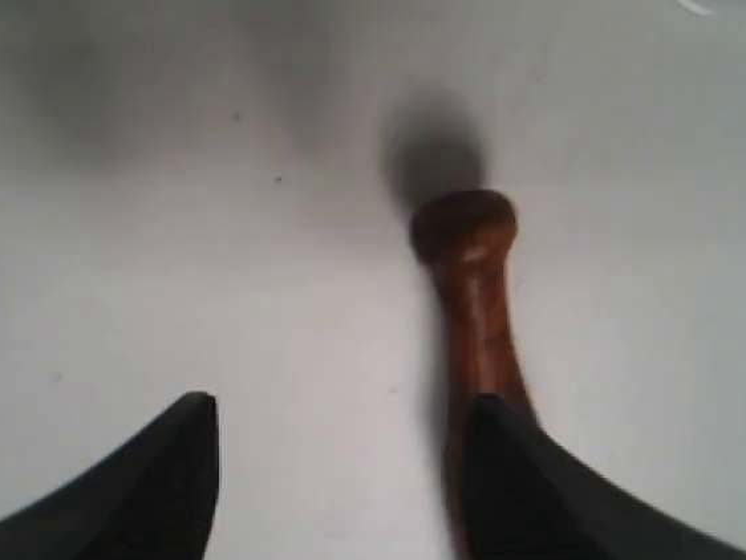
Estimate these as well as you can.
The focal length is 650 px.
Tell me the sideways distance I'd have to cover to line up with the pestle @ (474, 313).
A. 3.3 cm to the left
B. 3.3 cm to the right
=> B
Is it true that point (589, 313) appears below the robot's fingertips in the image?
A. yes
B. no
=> B
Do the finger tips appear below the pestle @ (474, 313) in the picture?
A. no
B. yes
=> B
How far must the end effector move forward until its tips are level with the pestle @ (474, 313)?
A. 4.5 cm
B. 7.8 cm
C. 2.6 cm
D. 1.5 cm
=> A
